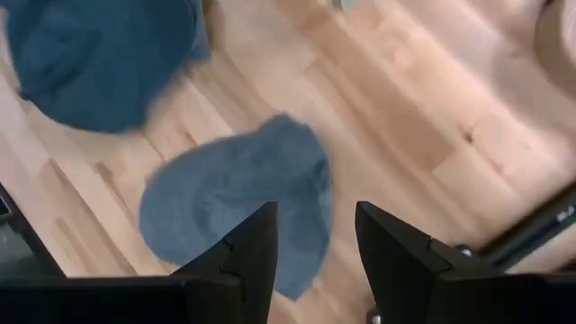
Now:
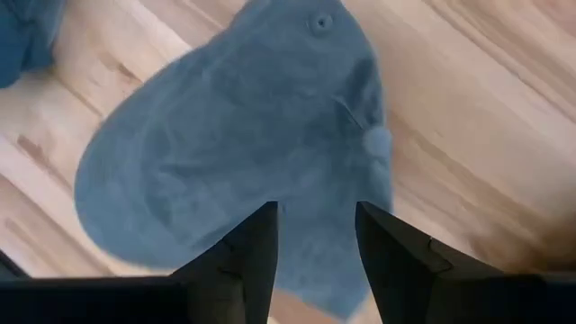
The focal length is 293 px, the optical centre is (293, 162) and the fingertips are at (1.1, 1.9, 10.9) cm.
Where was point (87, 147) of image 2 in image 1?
[154, 176]
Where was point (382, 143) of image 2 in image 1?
[328, 201]
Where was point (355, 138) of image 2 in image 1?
[314, 195]
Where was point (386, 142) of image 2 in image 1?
[330, 201]
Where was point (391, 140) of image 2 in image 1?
[332, 200]
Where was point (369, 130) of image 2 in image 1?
[323, 193]
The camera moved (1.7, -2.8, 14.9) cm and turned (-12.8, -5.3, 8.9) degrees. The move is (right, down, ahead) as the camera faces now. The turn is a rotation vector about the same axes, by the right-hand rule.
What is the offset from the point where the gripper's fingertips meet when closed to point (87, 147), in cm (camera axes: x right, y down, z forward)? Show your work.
In image 1: (154, 176)
Lens distortion: small
With the camera's turn undone = (154, 176) rotated by (12.8, 5.3, -8.9) degrees = (184, 130)
Shift in x = 184 − 87 = 97 px
Pixels from centre = 184 − 293 = -109 px
Depth = (focal length × move right − pixels from centre × move ahead) ÷ shift = (293 × 1.7 − (-109) × 14.9) ÷ 97 = (498.1 − (-1624.1)) ÷ 97 = 2122.2 ÷ 97 = 21.9 cm
Right of the camera ≈ -15.6 cm
Down from the camera ≈ -1.2 cm
From the fingertips = (right, down, depth) − fingertips = (-15.6, -1.2, 21.9) − (1.1, 1.9, 10.9) = (-16.7, -3.1, 11.0) cm
Between the fingers? no
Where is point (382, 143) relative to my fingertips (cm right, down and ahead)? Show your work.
In image 1: (328, 201)
Lens distortion: small
With the camera's turn undone = (328, 201) rotated by (12.8, 5.3, -8.9) degrees = (356, 127)
Shift in x = 356 − 382 = -26 px
Pixels from centre = 356 − 293 = 63 px
Depth = (focal length × move right − pixels from centre × move ahead) ÷ shift = (293 × 1.7 − 63 × 14.9) ÷ (-26) = (498.1 − 938.7) ÷ (-26) = -440.6 ÷ (-26) = 16.9 cm
Right of the camera = (x − centre x) × depth ÷ focal length = (382 − 293) × 16.9 ÷ 293 = 5.1 cm
Down from the camera = (y − centre y) × depth ÷ focal length = (143 − 162) × 16.9 ÷ 293 = -1.1 cm
From the fingertips = (right, down, depth) − fingertips = (5.1, -1.1, 16.9) − (1.1, 1.9, 10.9) = (4.0, -3.0, 6.0) cm
Between the fingers? no
